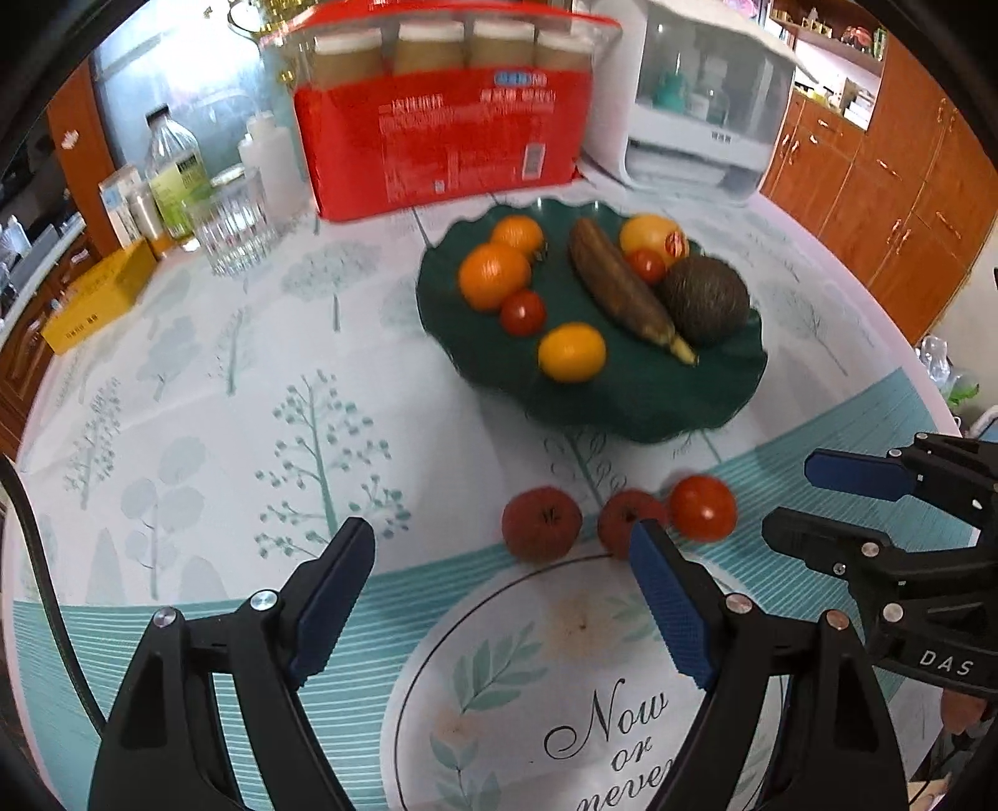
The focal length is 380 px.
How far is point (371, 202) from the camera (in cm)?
30.4
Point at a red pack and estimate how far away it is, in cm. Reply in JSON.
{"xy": [421, 102], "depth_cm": 22.8}
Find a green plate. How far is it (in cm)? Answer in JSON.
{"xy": [642, 398], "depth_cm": 20.5}
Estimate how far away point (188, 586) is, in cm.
14.2
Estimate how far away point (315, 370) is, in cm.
21.9
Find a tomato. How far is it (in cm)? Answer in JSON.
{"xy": [702, 502], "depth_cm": 15.4}
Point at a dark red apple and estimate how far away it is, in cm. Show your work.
Pixel: (542, 522)
Edges: (504, 542), (579, 508)
Size in the image = sqrt((579 - 504)**2 + (542 - 508)**2) = 82 px
Physical size ~ 3.4 cm
Depth = focal length * physical size / size in the image = 380 * 3.4 / 82 = 15.8 cm
